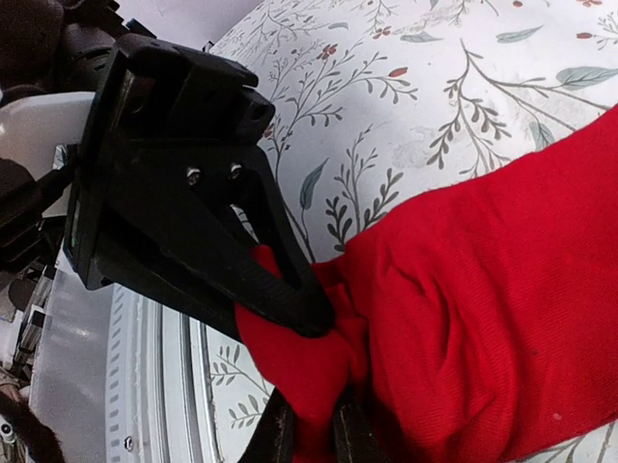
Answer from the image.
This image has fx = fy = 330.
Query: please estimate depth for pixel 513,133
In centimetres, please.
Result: Roughly 10.3 centimeters.
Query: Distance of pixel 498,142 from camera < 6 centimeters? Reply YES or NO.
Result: NO
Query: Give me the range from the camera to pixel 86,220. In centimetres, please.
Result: Looks like 9.7 centimeters.
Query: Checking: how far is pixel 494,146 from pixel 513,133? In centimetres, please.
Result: Approximately 0.9 centimeters.
